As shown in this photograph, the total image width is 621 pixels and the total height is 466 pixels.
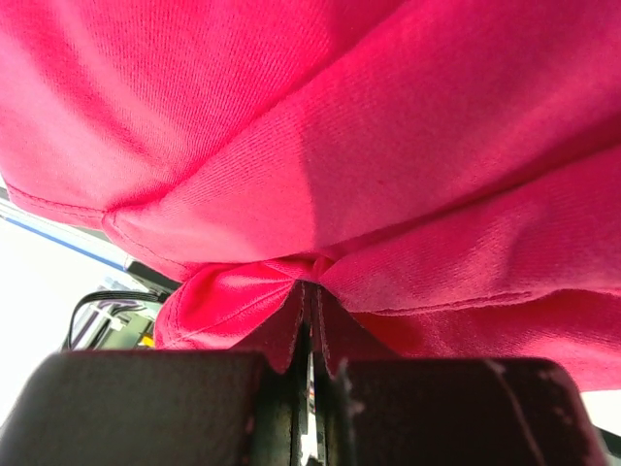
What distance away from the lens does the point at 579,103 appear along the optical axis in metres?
0.079

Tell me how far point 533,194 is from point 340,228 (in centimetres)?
5.3

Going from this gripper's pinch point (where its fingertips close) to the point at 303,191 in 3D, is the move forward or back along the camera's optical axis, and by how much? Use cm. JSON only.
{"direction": "back", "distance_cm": 4.1}

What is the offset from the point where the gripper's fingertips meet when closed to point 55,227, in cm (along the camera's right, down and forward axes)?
(-22.4, -2.5, 17.7)

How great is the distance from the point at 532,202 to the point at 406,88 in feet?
0.137

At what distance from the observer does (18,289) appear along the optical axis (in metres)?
0.452

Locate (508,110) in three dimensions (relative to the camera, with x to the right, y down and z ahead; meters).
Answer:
(0.042, -0.027, 0.082)

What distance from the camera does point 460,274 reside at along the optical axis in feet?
0.337

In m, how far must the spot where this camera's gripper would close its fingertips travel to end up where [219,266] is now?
0.041

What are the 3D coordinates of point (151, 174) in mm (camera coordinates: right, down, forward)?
(-56, -20, 129)

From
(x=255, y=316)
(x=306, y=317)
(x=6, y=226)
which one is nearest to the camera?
(x=306, y=317)

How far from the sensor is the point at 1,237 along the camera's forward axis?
41.2cm

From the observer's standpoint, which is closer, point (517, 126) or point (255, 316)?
point (517, 126)

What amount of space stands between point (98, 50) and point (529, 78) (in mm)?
104

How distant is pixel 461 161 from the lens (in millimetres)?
92

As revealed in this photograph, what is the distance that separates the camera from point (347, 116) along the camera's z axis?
88mm

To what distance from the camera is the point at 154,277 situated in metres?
0.283

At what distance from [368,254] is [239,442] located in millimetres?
93

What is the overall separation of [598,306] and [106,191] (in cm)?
16.7

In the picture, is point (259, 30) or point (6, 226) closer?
point (259, 30)

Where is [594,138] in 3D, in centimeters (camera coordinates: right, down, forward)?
(6.2, -2.2, 8.4)

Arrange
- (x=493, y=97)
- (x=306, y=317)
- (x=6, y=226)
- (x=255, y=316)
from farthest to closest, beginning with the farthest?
1. (x=6, y=226)
2. (x=255, y=316)
3. (x=306, y=317)
4. (x=493, y=97)

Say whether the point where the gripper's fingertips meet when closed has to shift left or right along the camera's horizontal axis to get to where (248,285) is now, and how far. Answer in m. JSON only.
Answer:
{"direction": "left", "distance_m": 0.025}

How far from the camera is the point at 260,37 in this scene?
8.3cm

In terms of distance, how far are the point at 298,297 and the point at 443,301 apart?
43 mm

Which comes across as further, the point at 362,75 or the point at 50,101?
the point at 50,101

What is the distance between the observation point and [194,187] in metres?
0.120
